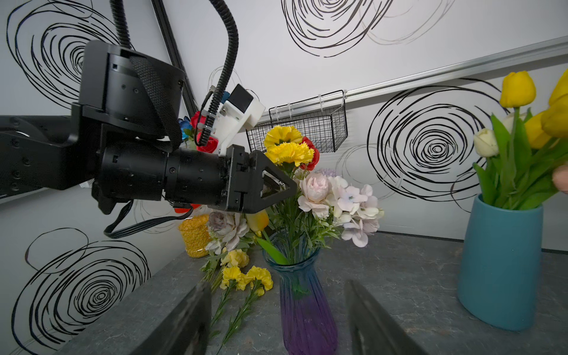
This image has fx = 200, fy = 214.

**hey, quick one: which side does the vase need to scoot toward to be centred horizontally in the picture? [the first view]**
left

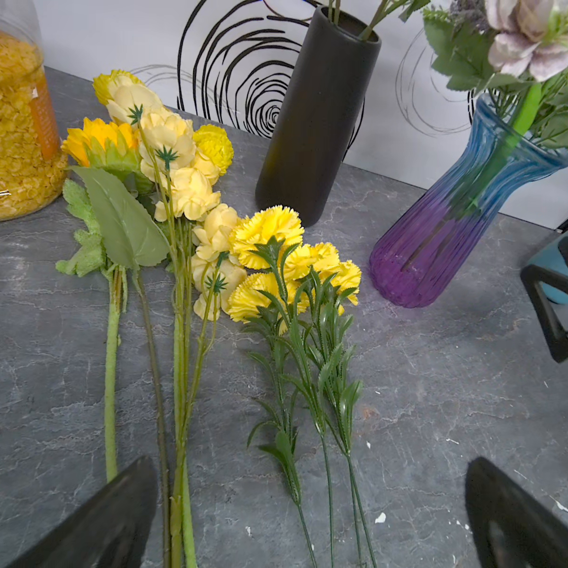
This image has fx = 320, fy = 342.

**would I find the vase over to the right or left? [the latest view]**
right

